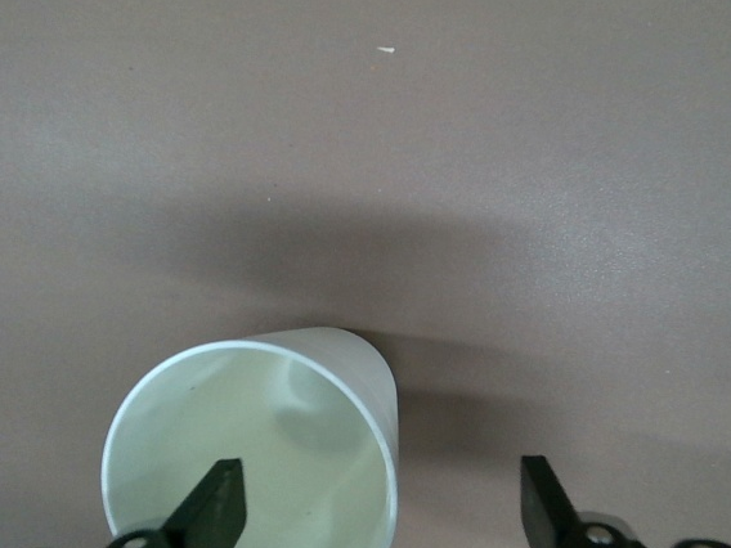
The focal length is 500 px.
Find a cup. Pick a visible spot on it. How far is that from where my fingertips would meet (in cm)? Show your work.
Where the fingertips would meet: at (382, 468), depth ≈ 16.4 cm
Cup: at (299, 404), depth ≈ 20.0 cm
Ahead = object depth − fingertip depth = 20.0 − 16.4 = 3.6 cm
Right of the fingertips ≈ -3.6 cm
Down from the fingertips ≈ -1.3 cm
Straight-line distance = √(ahead² + right² + down²) = √(3.6² + (-3.6)² + (-1.3)²) = 5.3 cm
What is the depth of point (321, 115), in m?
0.190
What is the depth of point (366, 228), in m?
0.192
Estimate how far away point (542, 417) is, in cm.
19.2
